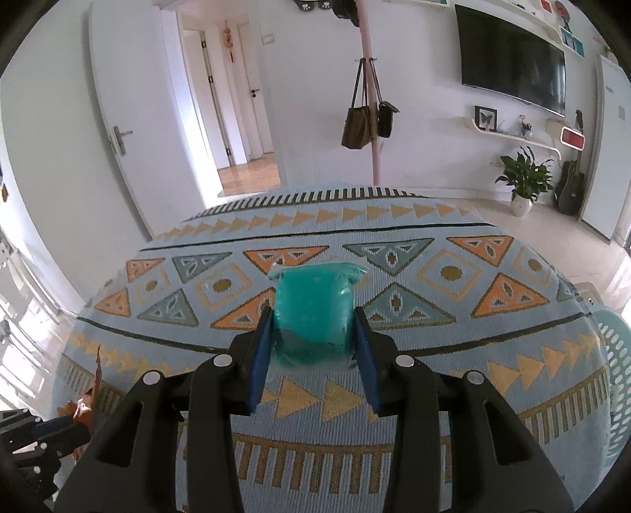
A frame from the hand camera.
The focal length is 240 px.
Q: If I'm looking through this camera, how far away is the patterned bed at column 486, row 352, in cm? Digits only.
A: 12
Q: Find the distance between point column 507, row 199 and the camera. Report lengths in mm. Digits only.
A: 1488
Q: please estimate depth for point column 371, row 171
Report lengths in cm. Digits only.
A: 161
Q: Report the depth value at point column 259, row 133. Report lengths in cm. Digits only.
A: 285
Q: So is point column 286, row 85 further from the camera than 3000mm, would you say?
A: Nope
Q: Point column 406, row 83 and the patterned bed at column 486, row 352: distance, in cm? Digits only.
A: 162
